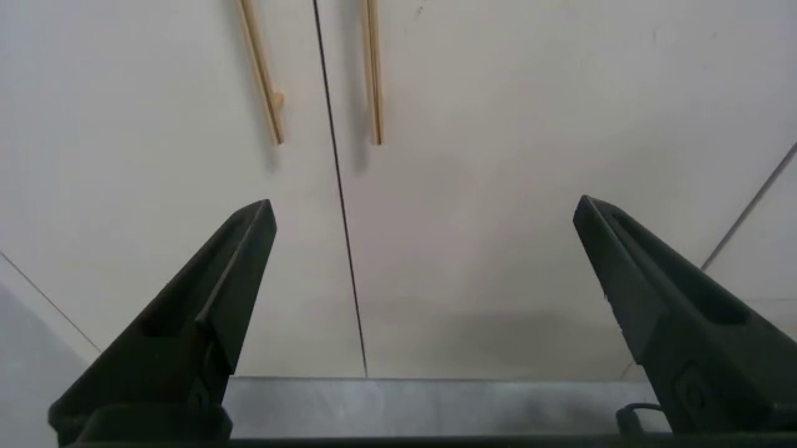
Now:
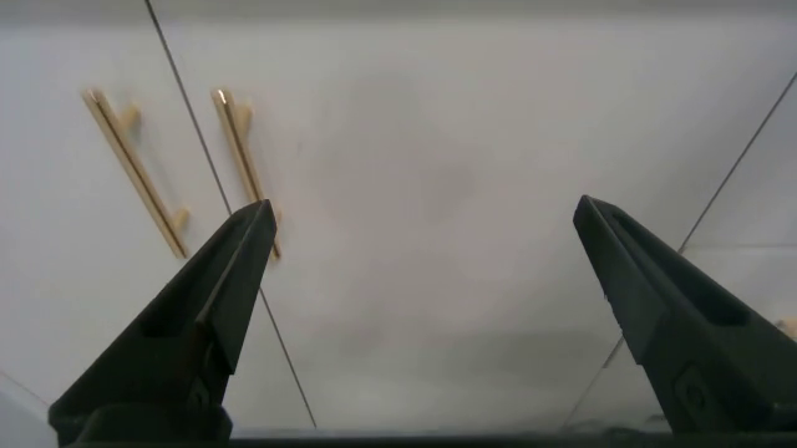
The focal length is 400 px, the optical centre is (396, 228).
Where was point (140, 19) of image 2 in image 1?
out of view
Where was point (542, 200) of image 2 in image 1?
[643, 146]
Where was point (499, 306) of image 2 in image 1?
[580, 261]
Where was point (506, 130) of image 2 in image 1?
[627, 73]
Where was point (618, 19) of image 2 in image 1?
out of view
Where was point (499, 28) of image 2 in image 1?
out of view
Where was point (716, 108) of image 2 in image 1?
out of view
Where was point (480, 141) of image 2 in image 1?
[601, 84]
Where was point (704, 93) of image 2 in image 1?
out of view
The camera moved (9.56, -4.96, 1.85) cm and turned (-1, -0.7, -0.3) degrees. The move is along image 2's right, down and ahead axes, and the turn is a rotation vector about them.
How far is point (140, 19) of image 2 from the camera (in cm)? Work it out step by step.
Match in image 1: out of view, so can't triangulate
Depth by eye ≈ 20.4 cm
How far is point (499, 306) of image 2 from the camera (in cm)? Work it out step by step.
Match in image 1: (580, 261)
Lens distortion: small
Without the rotation = (580, 261) rotated by (1, 0.7, 0.3) degrees = (586, 255)
Disparity in x = 586 - 499 = 87 px
Pixels from centre = 586 - 396 = 190 px
Depth = (focal length * move right - pixels from centre * move ahead) / disparity = (400 * 9.56 - 190 * 1.85) / 87 = (3824 - 351.5) / 87 = 3472.5 / 87 = 39.9 cm
